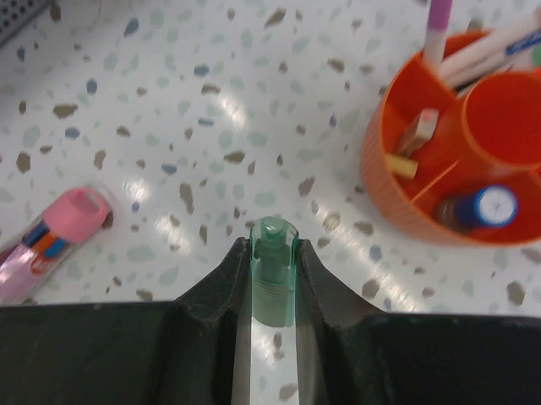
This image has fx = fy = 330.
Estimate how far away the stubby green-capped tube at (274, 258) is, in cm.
14.5
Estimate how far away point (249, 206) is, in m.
0.317
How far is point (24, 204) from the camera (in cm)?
33.0
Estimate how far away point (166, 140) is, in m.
0.327
